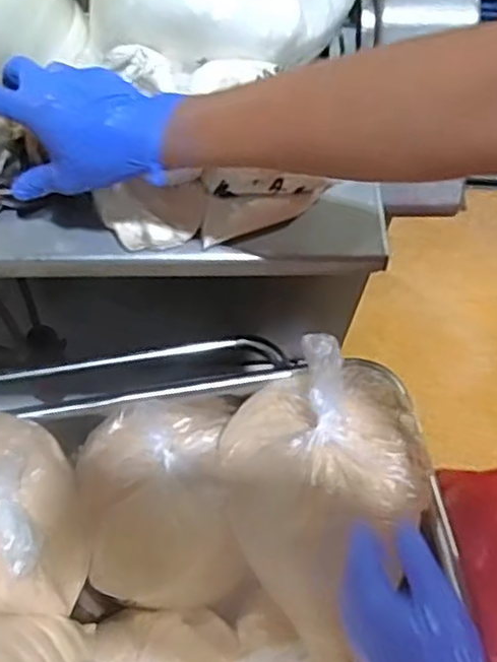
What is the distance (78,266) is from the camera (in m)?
0.612

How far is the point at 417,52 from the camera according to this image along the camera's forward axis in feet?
1.264

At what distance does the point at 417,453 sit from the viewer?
773 millimetres

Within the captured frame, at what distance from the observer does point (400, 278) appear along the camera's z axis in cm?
172.6

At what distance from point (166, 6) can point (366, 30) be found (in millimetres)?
272

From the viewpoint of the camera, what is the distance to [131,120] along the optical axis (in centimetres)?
50.4

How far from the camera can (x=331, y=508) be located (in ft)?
2.394

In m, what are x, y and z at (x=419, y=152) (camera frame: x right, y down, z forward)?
(0.096, -0.101, 0.409)

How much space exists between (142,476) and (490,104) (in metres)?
0.572

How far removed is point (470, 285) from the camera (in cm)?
175.8

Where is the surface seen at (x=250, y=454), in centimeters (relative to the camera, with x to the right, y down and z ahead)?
(0.1, 13.8, 81.6)

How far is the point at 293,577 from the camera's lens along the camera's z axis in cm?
77.6

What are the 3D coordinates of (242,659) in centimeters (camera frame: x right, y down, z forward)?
(-0.8, 35.1, 78.5)

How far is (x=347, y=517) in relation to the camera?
0.723 metres
